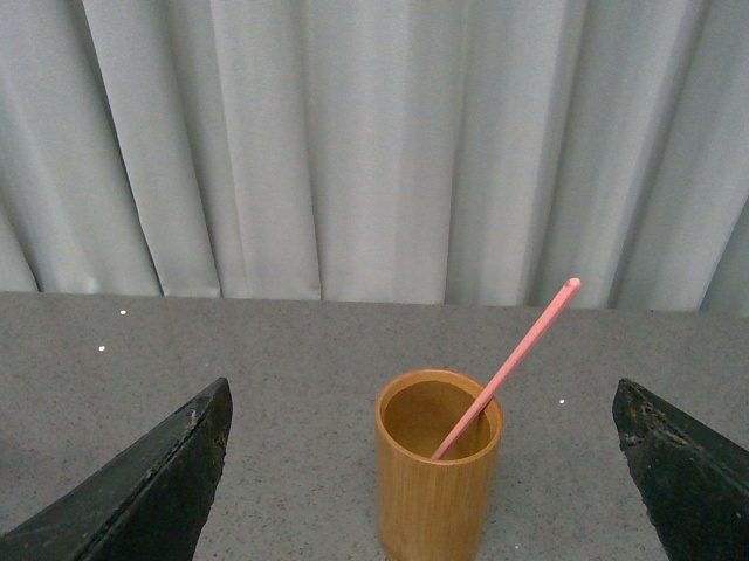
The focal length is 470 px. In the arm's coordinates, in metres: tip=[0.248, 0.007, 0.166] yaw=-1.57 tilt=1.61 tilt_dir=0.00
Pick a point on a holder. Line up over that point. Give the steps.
Holder: pixel (438, 465)
Going straight down, the gripper lands: below the picture
Offset right in the picture: about 0.024 m
Offset up in the picture: about 0.112 m
Picture right, in the arm's axes = (cos(yaw), sin(yaw)) = (cos(-1.57), sin(-1.57)) = (0.001, -1.000)
Picture up, in the arm's axes = (-sin(yaw), cos(yaw)) = (1.000, 0.001)
Move = offset right * picture right + offset up * picture up = 0.024 * (0.001, -1.000) + 0.112 * (1.000, 0.001) = (0.112, -0.024) m
New position = tip + move = (0.248, 0.007) + (0.112, -0.024) = (0.360, -0.017) m
Distance to move = sqrt(0.112^2 + (-0.024)^2) = 0.115 m
Lined up before the move (within 0.02 m)? 0.115 >= 0.02, so no
